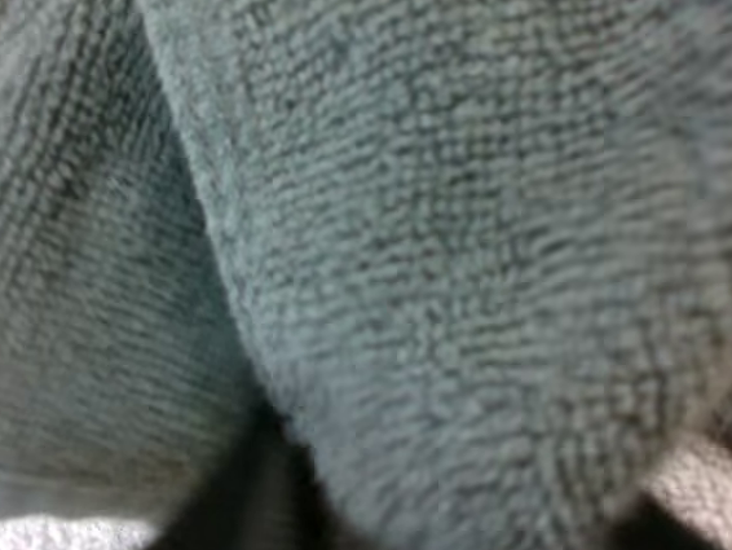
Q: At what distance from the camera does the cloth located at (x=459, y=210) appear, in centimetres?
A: 9.9
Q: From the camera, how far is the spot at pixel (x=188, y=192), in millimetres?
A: 130
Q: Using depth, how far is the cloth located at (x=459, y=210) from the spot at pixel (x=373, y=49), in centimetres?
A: 2.4
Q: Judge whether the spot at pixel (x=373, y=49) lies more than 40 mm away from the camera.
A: yes
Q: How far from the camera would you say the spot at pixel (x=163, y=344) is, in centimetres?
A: 13.1
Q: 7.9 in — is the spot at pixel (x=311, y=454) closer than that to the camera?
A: yes
